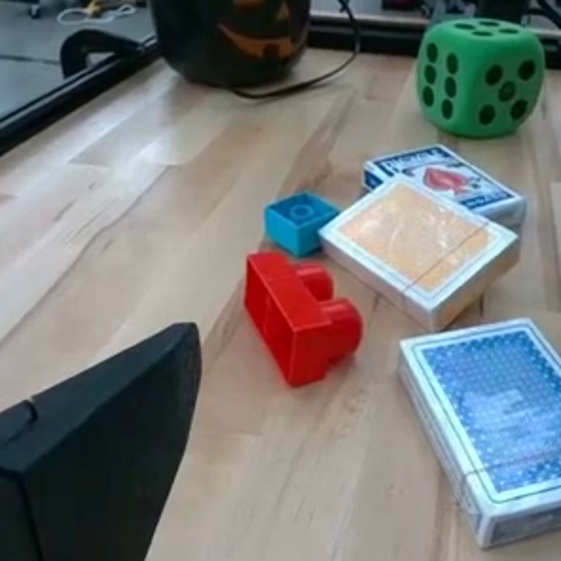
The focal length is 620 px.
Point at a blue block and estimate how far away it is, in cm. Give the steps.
Pixel: (298, 222)
Edge pixels: (266, 206), (319, 233)
Size in the image = √((319 − 266)² + (233 − 206)²) = 59 px
Physical size ≈ 3.6 cm
Distance from the camera = focal length × physical size ÷ size in the image = 620 × 3.6 ÷ 59 = 37.8 cm
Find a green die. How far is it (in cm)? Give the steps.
Pixel: (478, 76)
Edge pixels: (416, 77), (544, 77)
Size in the image = 544 − 416 = 128 px
Physical size ≈ 10.9 cm
Distance from the camera = focal length × physical size ÷ size in the image = 620 × 10.9 ÷ 128 = 52.8 cm
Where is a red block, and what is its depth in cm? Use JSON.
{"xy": [298, 313], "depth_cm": 27.6}
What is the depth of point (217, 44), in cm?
56.7
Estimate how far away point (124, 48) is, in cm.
63.2
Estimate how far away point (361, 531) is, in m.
0.221
